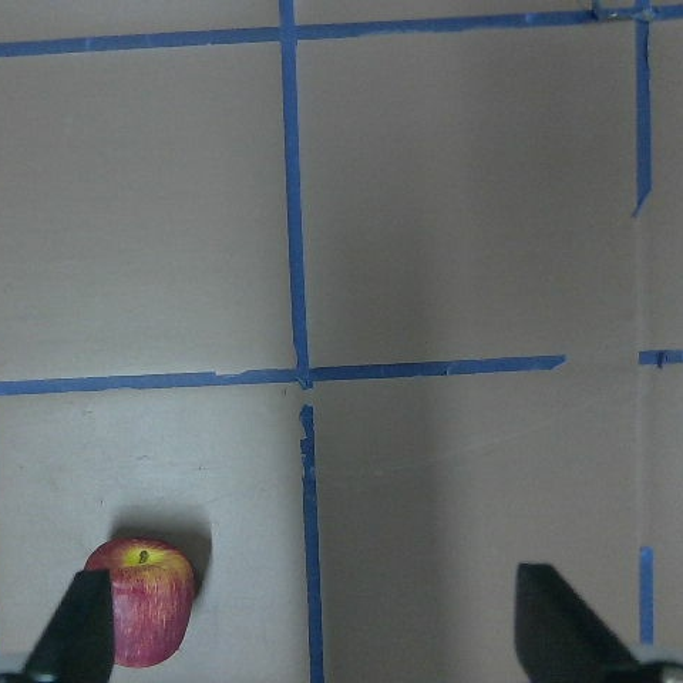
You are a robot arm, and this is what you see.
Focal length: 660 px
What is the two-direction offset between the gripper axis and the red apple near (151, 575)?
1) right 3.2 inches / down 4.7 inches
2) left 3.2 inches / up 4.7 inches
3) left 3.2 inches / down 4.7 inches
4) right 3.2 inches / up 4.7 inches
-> 3)
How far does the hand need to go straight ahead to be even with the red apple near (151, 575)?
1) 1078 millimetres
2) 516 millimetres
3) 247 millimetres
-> 3)
